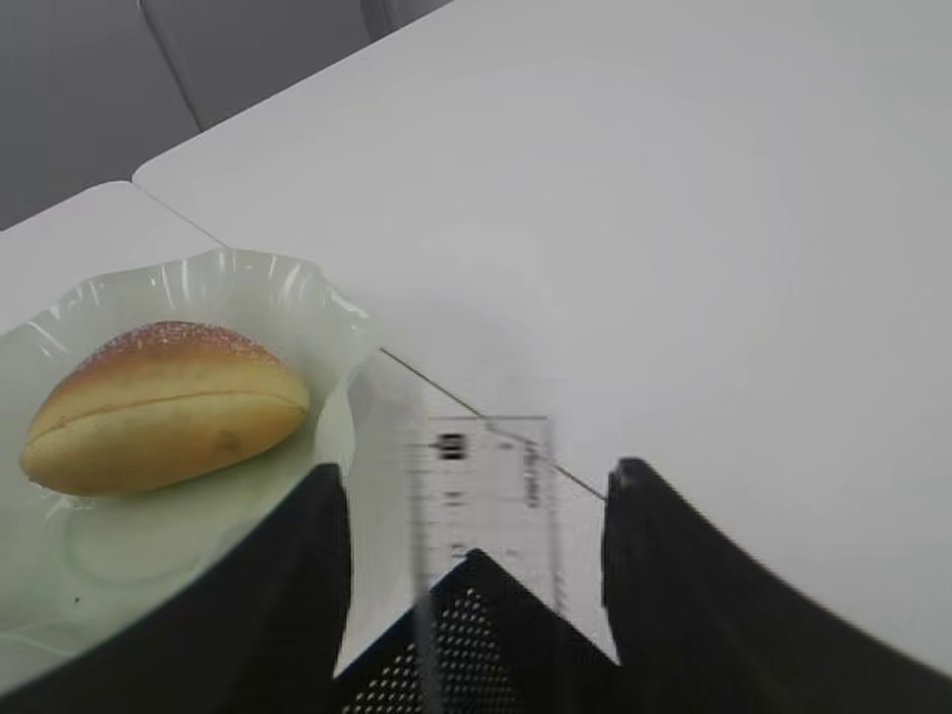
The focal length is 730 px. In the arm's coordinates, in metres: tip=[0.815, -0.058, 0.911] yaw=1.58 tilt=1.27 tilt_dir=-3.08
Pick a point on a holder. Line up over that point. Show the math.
Holder: pixel (491, 655)
Where the gripper would land: (503, 600)
Error right in the image ≈ -0.006 m
Error up in the image ≈ 0.001 m
Image right, in the arm's axes = (cos(yaw), sin(yaw)) = (cos(1.58), sin(1.58)) = (-0.009, 1.000)
Image up, in the arm's axes = (-sin(yaw), cos(yaw)) = (-1.000, -0.009)
Move = error right · image right + error up · image up = -0.006 · (-0.009, 1.000) + 0.001 · (-1.000, -0.009) = (-0.001, -0.006) m
New position = tip + move = (0.815, -0.058) + (-0.001, -0.006) = (0.814, -0.064) m
Length of the move = √((-0.001)² + (-0.006)²) = 0.006 m
Lined up to begin with (within 0.02 m)? 0.006 < 0.02, so yes
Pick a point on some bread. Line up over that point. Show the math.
Bread: pixel (165, 403)
Where the gripper would land: (503, 600)
Error right in the image ≈ -0.140 m
Error up in the image ≈ 0.132 m
Image right, in the arm's axes = (cos(yaw), sin(yaw)) = (cos(1.58), sin(1.58)) = (-0.009, 1.000)
Image up, in the arm's axes = (-sin(yaw), cos(yaw)) = (-1.000, -0.009)
Move = error right · image right + error up · image up = -0.140 · (-0.009, 1.000) + 0.132 · (-1.000, -0.009) = (-0.131, -0.141) m
New position = tip + move = (0.815, -0.058) + (-0.131, -0.141) = (0.684, -0.199) m
Length of the move = √((-0.131)² + (-0.141)²) = 0.192 m
Lined up to begin with (within 0.02 m)? 0.192 ≥ 0.02, so no
